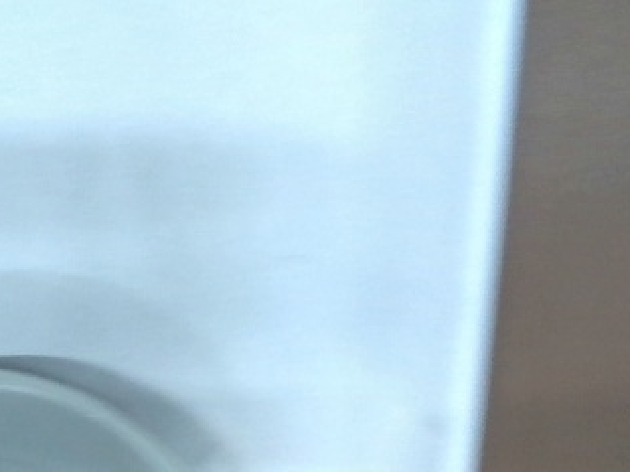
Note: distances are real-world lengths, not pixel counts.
Going straight from the spot at pixel (x=83, y=133) to the spot at pixel (x=285, y=336) covers 3.8 inches.
Measured from the camera, the spot at pixel (x=451, y=32) is 10.2 inches away.
The spot at pixel (x=348, y=324) is at a depth of 10.7 inches.
The spot at pixel (x=348, y=324) lies at a distance from the spot at pixel (x=342, y=76) of about 3.3 inches.
The distance separating the spot at pixel (x=346, y=399) and the spot at pixel (x=451, y=32) is roughly 5.1 inches.
The camera sees the spot at pixel (x=346, y=399) at a depth of 10.8 inches.
